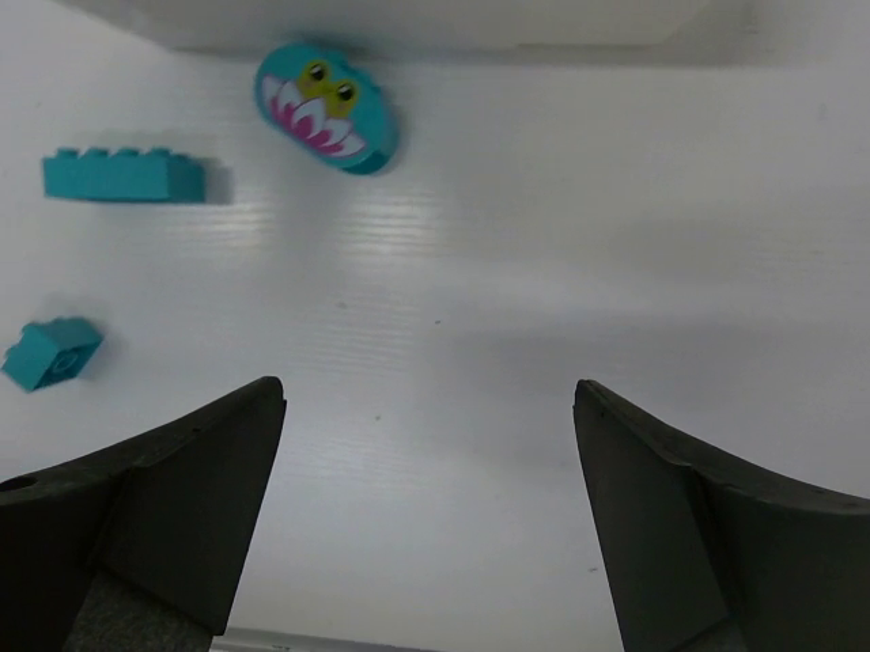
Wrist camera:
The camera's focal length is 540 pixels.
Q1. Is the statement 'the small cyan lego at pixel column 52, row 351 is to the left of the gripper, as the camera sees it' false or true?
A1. true

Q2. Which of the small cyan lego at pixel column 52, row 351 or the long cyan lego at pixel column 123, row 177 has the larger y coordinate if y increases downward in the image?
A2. the small cyan lego

